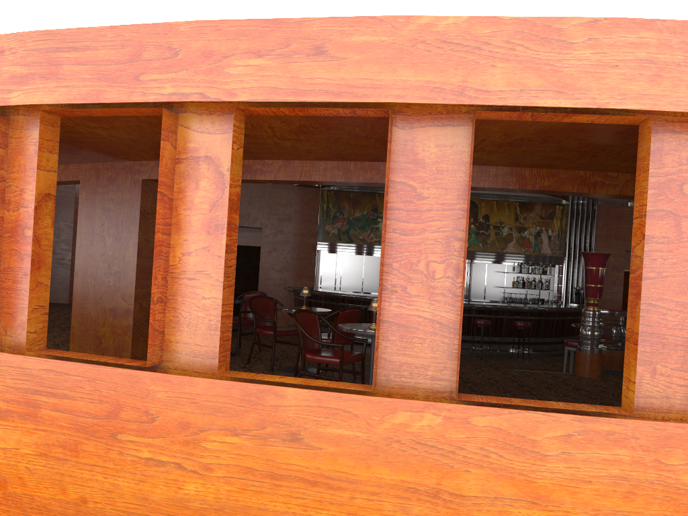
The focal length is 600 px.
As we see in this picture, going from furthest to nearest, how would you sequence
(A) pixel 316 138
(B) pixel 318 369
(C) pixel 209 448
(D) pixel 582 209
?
(D) pixel 582 209 > (B) pixel 318 369 > (A) pixel 316 138 > (C) pixel 209 448

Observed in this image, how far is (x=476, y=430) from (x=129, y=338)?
474cm

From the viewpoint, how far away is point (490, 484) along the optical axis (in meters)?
2.88

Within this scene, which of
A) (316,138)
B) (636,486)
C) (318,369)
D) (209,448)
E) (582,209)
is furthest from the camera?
(582,209)

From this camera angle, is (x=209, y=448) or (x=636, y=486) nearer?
(x=636, y=486)

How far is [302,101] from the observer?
3054 mm

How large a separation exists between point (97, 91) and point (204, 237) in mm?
1010

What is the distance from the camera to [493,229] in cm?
1504

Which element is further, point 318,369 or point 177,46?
point 318,369

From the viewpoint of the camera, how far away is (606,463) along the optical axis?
282 centimetres

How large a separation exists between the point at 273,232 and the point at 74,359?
1127cm

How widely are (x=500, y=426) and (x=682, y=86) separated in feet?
6.01

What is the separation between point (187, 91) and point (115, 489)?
2.20m

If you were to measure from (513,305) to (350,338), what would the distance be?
757cm

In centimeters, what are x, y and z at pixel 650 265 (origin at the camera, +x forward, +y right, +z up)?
(302, 156, 0)

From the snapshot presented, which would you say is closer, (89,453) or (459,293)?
(459,293)

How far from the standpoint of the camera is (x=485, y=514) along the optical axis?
2.89 m

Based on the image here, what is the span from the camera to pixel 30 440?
3.44 m

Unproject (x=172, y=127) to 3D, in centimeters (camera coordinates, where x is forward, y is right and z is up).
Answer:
(339, -98, 79)

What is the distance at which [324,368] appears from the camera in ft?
18.4

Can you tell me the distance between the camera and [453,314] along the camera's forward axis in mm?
3122

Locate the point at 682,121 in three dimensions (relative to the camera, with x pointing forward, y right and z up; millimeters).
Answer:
(3016, 1712, 734)

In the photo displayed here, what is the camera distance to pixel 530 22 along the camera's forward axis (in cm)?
288
